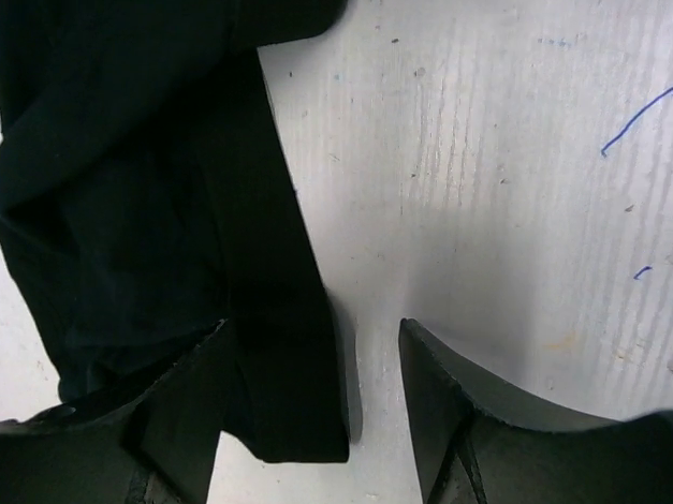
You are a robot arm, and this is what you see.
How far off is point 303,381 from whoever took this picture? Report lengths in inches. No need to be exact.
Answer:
It's 7 in away.
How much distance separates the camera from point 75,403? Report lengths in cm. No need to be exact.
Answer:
The camera is 8 cm from point 75,403.
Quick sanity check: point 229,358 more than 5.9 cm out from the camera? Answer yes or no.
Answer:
yes
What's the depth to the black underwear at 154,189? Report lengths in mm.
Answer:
179 mm, roughly.
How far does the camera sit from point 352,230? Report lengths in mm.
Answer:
Roughly 160 mm.
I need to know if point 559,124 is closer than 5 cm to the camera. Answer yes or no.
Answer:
no
